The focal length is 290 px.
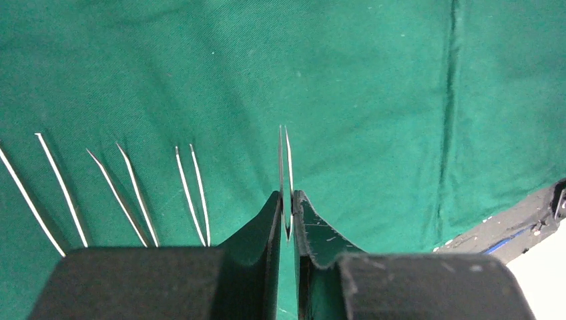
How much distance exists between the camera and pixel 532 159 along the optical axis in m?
0.327

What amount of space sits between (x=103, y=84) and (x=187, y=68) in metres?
0.041

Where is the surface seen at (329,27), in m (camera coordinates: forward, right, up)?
(0.174, 0.025, 0.081)

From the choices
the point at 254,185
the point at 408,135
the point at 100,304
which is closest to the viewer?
the point at 100,304

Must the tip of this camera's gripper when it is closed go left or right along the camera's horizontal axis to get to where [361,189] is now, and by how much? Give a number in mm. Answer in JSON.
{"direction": "right", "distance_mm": 61}

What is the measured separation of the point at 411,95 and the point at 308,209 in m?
0.154

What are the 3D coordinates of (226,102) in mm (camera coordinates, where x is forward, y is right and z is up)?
(169, -36, 34)

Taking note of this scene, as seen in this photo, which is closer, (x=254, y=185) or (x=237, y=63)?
(x=237, y=63)

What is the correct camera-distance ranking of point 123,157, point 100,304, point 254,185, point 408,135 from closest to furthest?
1. point 100,304
2. point 123,157
3. point 254,185
4. point 408,135

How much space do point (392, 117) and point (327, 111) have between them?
59mm

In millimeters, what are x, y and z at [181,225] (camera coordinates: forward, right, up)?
(189, -70, -43)

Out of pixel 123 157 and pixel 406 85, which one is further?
pixel 406 85

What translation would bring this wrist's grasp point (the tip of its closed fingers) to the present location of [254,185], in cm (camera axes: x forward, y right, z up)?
(5.0, -2.3, 0.2)

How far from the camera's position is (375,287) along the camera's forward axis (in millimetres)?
33

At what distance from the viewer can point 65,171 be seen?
0.150 meters

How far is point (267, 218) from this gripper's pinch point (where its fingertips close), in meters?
0.047

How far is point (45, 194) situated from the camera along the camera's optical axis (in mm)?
151

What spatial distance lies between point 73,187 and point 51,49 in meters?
0.071

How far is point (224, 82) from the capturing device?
0.164 meters

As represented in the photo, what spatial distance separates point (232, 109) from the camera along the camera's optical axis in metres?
0.171

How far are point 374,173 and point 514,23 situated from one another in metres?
0.166

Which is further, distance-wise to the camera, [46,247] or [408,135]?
[408,135]

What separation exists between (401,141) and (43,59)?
0.758ft

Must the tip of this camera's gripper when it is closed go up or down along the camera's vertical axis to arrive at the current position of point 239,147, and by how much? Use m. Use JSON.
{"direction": "up", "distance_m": 0.028}

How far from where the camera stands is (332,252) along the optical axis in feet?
0.239

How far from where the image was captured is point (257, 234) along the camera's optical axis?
0.088 m

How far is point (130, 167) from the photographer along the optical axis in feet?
0.531
